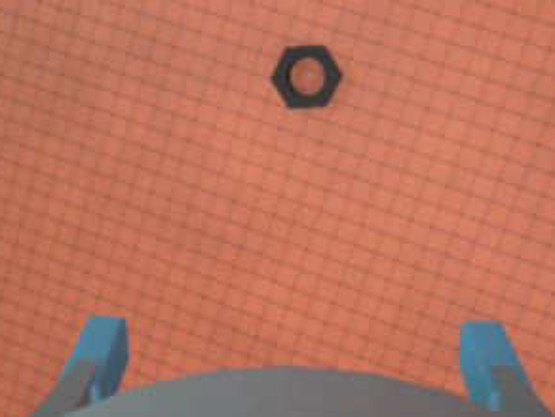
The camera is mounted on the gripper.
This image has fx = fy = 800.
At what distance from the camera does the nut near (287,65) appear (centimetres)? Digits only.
41.1
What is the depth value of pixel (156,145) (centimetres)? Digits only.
44.7
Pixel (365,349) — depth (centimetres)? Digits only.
44.8
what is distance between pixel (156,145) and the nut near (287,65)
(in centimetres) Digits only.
9.1
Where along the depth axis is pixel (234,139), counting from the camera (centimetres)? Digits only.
43.9
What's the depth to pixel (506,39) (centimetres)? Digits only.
40.8
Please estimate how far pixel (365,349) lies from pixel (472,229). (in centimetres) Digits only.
8.9
